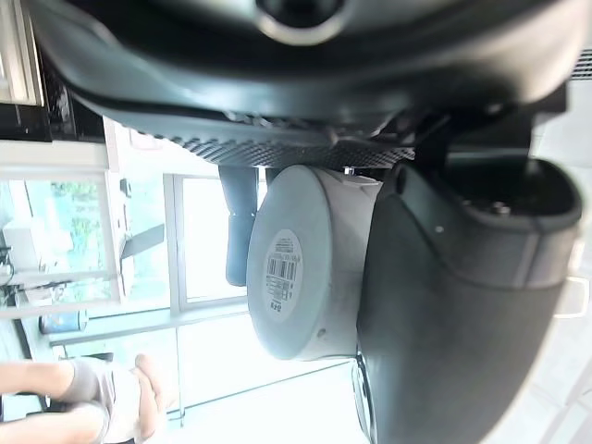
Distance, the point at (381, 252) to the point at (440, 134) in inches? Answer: I'd say 1.0 inches.
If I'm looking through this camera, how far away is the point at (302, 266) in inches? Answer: Depth: 3.2 inches.
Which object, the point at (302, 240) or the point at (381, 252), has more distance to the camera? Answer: The point at (302, 240), it's more distant.
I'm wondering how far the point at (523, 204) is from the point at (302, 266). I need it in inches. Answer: Best guess: 2.1 inches.
